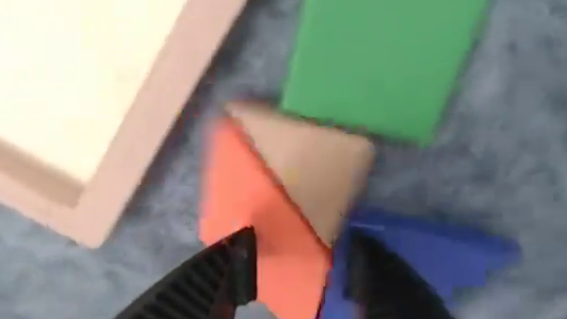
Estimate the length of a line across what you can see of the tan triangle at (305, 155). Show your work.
True size ≈ 1.9 cm
Edge pixels: (276, 177), (340, 130)
Size in the image = √((340 − 276)² + (177 − 130)²) = 79 px
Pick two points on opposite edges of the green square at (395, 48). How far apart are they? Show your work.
True size ≈ 3.5 cm
Edge pixels: (299, 26), (463, 65)
Size in the image = √((463 − 299)² + (65 − 26)²) = 169 px
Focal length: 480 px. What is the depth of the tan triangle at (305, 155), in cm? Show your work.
Distance = focal length × true size / size in the image = 480 × 1.9 / 79 = 11.5 cm
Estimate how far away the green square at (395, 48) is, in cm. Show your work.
Distance = focal length × true size / size in the image = 480 × 3.5 / 169 = 9.9 cm
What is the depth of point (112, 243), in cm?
13.5
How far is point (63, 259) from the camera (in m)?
0.139
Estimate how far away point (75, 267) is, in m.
0.141
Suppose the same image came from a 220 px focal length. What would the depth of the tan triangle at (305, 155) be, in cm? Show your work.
Distance = focal length × true size / size in the image = 220 × 1.9 / 79 = 5.3 cm
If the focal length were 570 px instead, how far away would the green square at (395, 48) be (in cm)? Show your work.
Distance = focal length × true size / size in the image = 570 × 3.5 / 169 = 11.8 cm
